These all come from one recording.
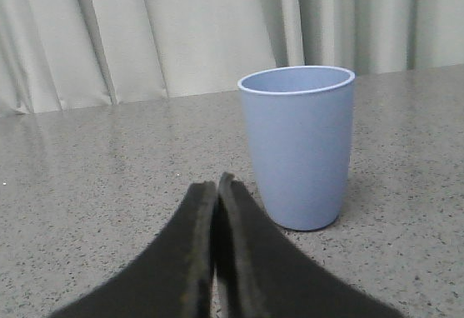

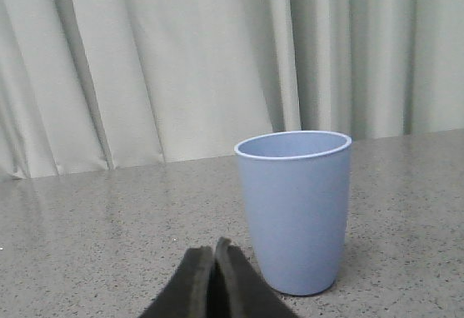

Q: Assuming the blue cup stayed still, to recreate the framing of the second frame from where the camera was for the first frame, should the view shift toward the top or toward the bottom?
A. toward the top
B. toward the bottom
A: A
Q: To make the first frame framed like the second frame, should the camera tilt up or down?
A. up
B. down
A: A
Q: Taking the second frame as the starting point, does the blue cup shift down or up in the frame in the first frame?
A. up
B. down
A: A
